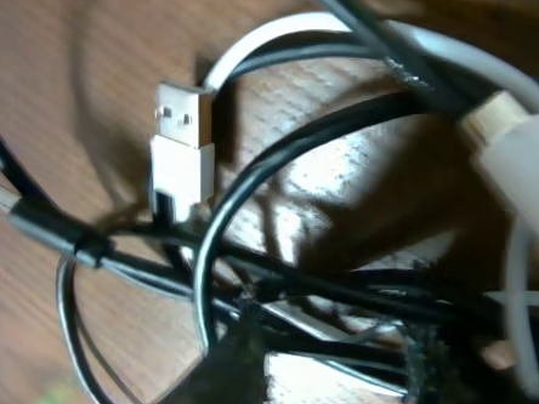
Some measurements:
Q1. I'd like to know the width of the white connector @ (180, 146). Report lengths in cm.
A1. 1.6 centimeters

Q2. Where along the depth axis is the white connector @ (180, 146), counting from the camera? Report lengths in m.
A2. 0.094 meters

